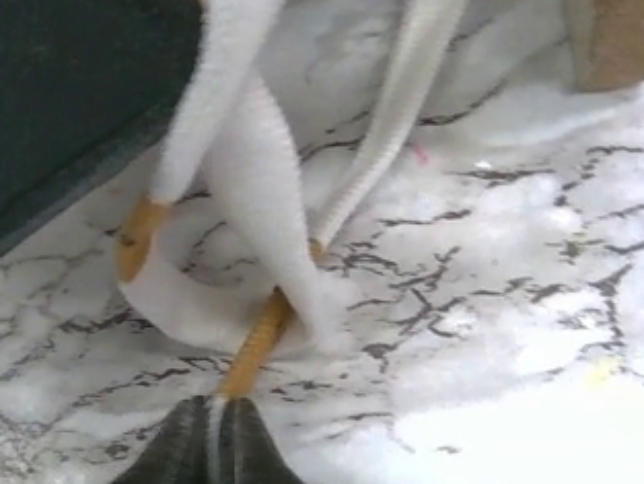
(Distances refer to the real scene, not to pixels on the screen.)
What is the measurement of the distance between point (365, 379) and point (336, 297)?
1.7 centimetres

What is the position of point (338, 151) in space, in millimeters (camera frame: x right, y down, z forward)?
(3, -18, 165)

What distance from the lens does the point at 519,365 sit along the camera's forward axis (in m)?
0.145

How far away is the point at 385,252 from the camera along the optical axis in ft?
0.513

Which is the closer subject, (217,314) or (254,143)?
(254,143)

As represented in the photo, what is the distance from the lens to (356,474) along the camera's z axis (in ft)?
0.470

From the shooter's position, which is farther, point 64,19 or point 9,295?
point 9,295

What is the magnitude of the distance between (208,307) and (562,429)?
69 mm

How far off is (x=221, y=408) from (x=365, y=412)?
27mm

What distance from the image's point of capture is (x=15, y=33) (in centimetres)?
8.6

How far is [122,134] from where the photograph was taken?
0.301 feet

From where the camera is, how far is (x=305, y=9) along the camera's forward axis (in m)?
0.178

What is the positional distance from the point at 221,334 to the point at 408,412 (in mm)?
39

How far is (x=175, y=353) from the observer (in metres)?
0.157

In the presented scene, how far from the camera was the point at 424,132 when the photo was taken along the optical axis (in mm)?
163

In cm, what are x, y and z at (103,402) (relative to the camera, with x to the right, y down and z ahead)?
(-4.4, 3.2, 15.7)

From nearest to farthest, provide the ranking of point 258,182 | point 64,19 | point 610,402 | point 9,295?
point 64,19 → point 258,182 → point 610,402 → point 9,295

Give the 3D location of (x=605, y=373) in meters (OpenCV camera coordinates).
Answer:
(0.049, 0.023, 0.142)

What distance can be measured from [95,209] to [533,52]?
0.310ft

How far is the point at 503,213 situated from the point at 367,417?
0.149 feet

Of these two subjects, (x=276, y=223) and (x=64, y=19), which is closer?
(x=64, y=19)

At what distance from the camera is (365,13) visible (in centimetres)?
17.5

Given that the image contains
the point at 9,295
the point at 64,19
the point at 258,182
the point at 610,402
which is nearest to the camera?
the point at 64,19
